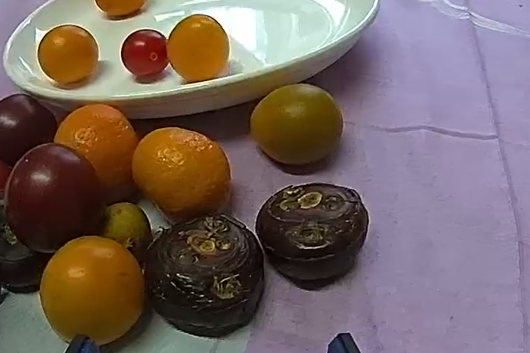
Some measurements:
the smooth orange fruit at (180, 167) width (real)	4 cm
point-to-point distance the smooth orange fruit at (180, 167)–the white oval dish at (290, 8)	20 cm
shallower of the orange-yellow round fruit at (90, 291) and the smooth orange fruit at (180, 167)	the orange-yellow round fruit
